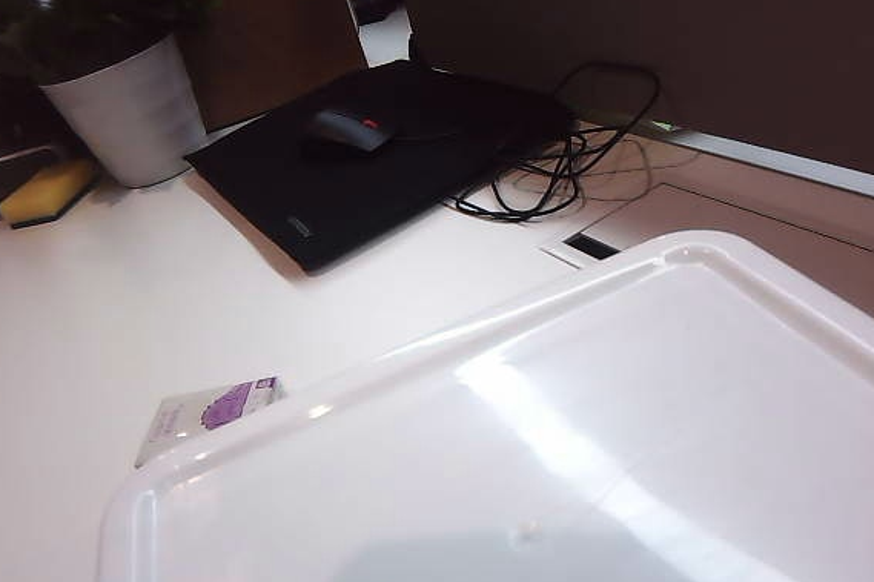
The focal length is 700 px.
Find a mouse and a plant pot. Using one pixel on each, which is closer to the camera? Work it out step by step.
Mouse: at (335, 131), depth ≈ 64.9 cm
Plant pot: at (134, 112), depth ≈ 75.7 cm
Depths: 64.9 < 75.7
Answer: mouse
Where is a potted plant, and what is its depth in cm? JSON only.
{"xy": [97, 46], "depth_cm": 71.9}
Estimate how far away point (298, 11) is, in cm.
83.0
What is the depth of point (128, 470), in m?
0.427
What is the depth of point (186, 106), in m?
0.804
